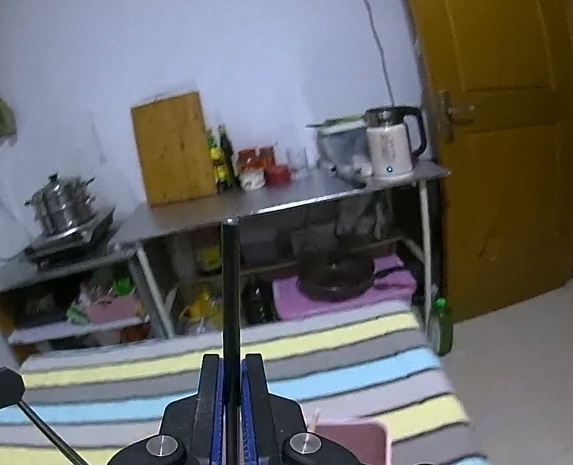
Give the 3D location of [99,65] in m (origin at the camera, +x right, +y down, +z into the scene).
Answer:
(-0.776, -0.746, 1.464)

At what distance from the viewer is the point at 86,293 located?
134.2cm

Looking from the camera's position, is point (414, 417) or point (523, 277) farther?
point (523, 277)

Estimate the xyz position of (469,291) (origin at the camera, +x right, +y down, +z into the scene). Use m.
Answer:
(0.808, 0.236, 1.584)

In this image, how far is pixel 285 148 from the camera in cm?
166.6

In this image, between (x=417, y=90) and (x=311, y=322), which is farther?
(x=417, y=90)

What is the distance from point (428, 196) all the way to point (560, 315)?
887mm

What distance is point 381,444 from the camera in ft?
0.883

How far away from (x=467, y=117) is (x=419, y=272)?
628mm

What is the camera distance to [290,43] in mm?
1536

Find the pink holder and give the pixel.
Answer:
(359, 444)

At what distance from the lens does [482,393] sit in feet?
4.056

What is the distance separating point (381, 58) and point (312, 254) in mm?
911

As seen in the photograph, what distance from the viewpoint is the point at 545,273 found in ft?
5.365

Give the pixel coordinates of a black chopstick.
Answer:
(230, 286)

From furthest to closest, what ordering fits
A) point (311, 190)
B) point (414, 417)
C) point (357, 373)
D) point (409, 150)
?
1. point (311, 190)
2. point (409, 150)
3. point (357, 373)
4. point (414, 417)

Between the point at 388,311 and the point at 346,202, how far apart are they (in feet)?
3.312

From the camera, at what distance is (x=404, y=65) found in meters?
1.610

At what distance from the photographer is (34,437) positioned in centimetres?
45.7
